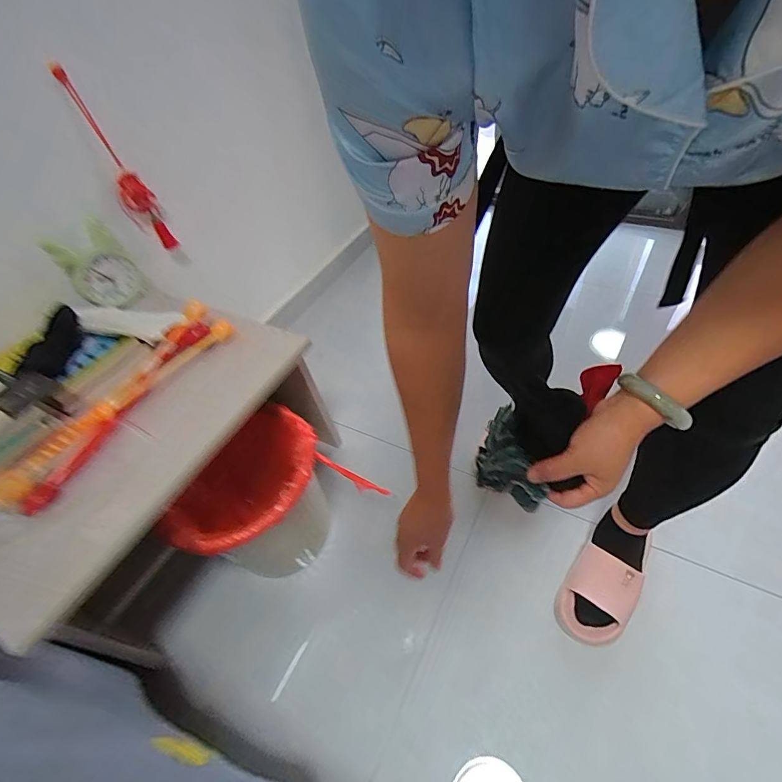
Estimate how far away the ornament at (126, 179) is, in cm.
77.1
